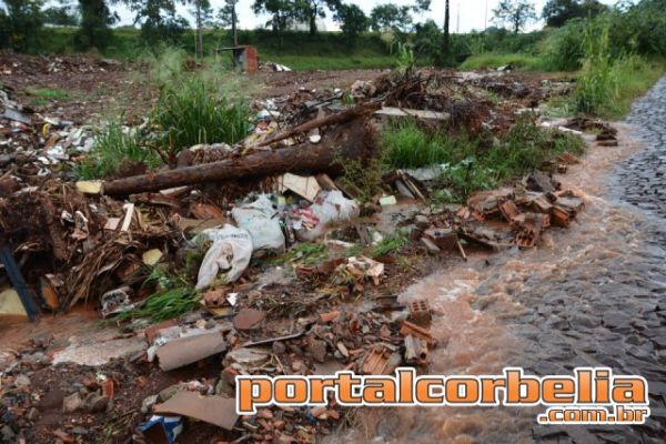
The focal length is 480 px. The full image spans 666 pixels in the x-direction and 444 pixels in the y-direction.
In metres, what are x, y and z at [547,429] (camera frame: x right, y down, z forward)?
(0.92, 0.88, 2.04)

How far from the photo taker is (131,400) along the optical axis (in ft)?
7.51

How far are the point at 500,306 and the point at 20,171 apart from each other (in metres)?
4.67

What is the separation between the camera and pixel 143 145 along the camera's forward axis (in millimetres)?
4879

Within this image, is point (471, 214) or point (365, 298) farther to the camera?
point (471, 214)

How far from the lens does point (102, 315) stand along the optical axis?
10.3 ft

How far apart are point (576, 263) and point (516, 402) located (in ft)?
5.15

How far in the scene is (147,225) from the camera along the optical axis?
149 inches

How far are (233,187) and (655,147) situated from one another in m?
5.70

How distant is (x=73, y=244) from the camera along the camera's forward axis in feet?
11.2

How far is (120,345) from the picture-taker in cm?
277

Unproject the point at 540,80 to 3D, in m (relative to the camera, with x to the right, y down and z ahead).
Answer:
(5.35, -3.65, 12.38)

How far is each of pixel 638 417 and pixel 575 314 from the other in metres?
0.79

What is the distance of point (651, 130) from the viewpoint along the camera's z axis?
7.51 metres

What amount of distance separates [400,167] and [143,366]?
11.5 feet

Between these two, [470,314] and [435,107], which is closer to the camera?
[470,314]

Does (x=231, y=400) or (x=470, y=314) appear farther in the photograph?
(x=470, y=314)

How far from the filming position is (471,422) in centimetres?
210

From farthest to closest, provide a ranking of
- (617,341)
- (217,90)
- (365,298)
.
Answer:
(217,90) → (365,298) → (617,341)

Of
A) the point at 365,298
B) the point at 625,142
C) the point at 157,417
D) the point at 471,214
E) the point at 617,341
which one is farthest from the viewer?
the point at 625,142

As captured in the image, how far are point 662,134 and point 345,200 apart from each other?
5682 mm

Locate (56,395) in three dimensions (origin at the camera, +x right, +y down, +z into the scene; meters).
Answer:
(-1.33, 0.83, 2.30)

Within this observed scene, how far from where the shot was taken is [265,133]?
564 cm
